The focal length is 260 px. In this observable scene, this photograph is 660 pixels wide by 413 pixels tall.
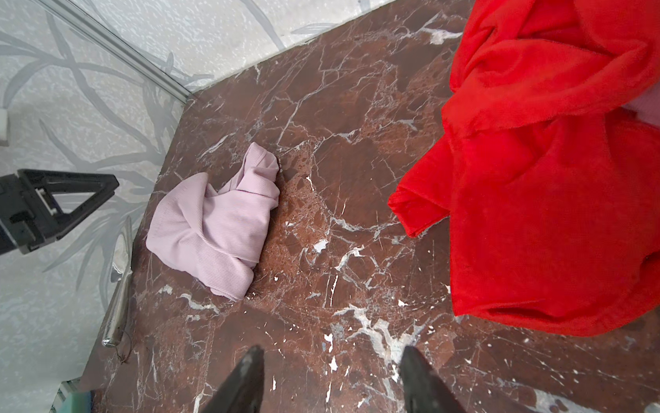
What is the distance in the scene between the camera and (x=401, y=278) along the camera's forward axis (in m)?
0.269

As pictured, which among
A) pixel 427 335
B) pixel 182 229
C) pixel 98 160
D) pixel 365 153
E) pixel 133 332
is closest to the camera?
pixel 427 335

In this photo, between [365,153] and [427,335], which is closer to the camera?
[427,335]

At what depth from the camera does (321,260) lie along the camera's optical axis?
0.329 metres

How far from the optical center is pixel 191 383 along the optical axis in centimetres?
37.8

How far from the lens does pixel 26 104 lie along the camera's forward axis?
548 mm

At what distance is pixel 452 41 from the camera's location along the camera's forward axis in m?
0.330

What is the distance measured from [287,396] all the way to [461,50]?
359mm

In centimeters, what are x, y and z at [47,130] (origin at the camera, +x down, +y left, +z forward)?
(-15.5, 61.6, 57.3)

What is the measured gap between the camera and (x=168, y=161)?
67.3cm

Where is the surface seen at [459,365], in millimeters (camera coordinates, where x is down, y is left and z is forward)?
(124, -107, 221)

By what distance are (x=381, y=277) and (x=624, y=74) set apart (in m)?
0.219

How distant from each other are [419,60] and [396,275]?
0.857 ft

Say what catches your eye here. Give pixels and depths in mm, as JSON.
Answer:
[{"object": "bright red cloth", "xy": [552, 173], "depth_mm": 170}, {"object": "metal rod", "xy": [119, 287], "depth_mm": 548}]

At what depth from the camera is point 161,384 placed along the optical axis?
41.2cm

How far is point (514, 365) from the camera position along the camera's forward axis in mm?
203

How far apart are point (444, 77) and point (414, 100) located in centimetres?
4.0

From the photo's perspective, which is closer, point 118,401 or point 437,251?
point 437,251
